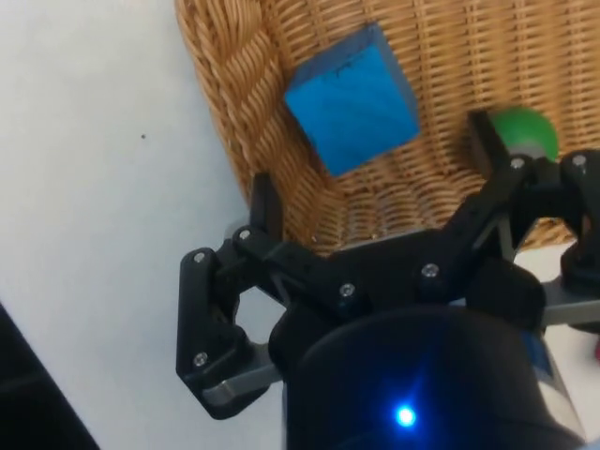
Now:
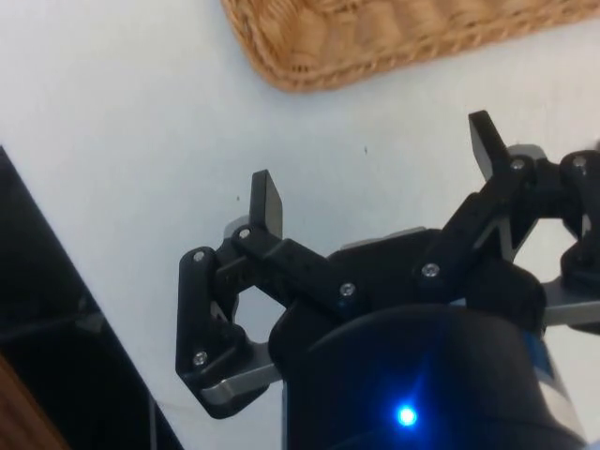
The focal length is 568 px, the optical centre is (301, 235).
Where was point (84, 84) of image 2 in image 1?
[87, 244]
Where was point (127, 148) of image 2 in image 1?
[129, 301]
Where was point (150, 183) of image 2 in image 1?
[153, 332]
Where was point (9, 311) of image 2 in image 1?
out of view
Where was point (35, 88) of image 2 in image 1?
[32, 246]
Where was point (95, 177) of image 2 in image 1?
[94, 327]
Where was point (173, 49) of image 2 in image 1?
[184, 215]
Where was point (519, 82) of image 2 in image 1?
[537, 253]
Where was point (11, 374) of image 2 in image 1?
out of view
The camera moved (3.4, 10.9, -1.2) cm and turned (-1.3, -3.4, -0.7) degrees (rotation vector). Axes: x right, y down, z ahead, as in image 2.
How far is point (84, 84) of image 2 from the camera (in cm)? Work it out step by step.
In image 1: (87, 244)
Lens distortion: small
Corrected for the turn = (87, 244) rotated by (1.3, 3.4, 0.7) degrees = (125, 229)
Parallax in y = 229 − 84 = 145 px
Pixels from centre = 229 − 235 = -6 px
Depth = (focal length × move down − pixels from centre × move ahead) ÷ parallax = (568 × 10.9 − (-6) × (-1.2)) ÷ 145 = (6191.2 − 7.2) ÷ 145 = 6184 ÷ 145 = 42.6 cm
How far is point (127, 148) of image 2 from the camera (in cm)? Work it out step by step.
In image 1: (129, 301)
Lens distortion: small
Corrected for the turn = (129, 301) rotated by (1.3, 3.4, 0.7) degrees = (165, 285)
Parallax in y = 285 − 148 = 137 px
Pixels from centre = 285 − 235 = 50 px
Depth = (focal length × move down − pixels from centre × move ahead) ÷ parallax = (568 × 10.9 − 50 × (-1.2)) ÷ 137 = (6191.2 − (-60)) ÷ 137 = 6251.2 ÷ 137 = 45.6 cm
